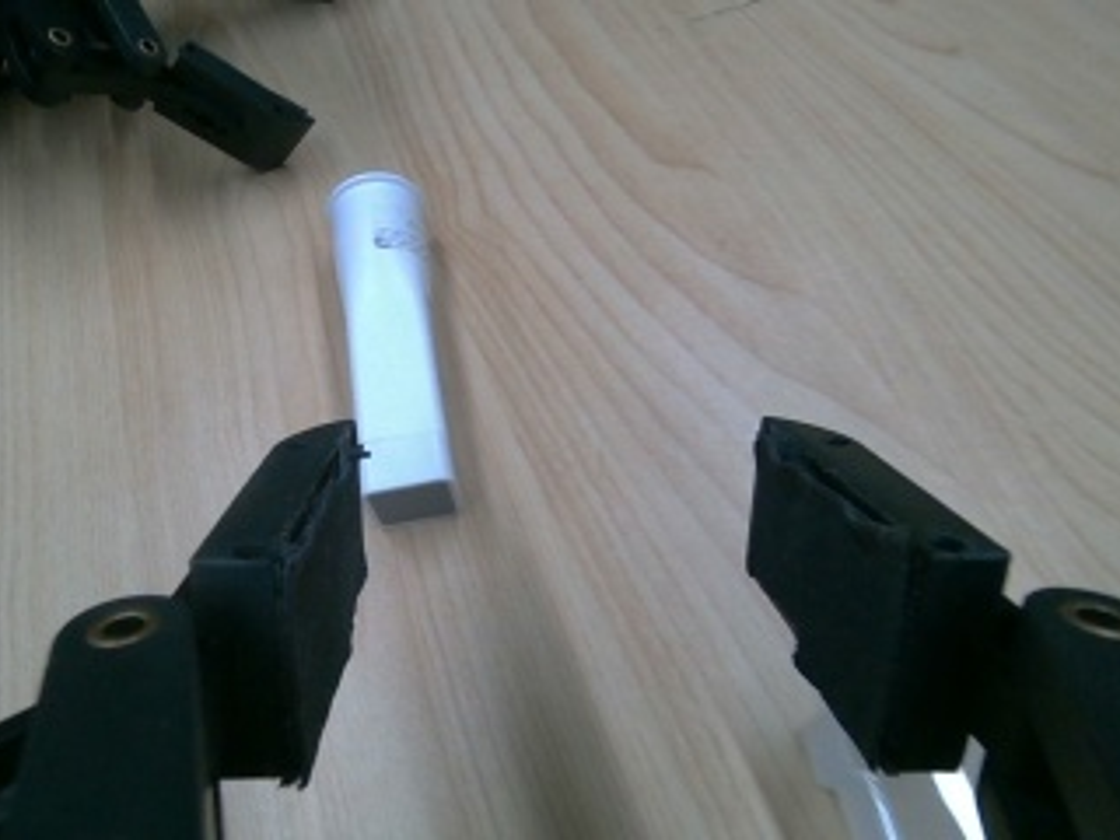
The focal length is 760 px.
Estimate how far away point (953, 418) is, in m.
0.174
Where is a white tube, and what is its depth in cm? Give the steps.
Pixel: (407, 481)
Edges: (353, 351), (433, 342)
Span in pixels = sqrt((433 - 353)^2 + (351 - 342)^2) = 81 px
True span: about 1.8 cm
Distance = focal length * true span / span in pixels = 760 * 1.8 / 81 = 16.9 cm
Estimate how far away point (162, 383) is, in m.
0.198
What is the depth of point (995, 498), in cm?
16.3
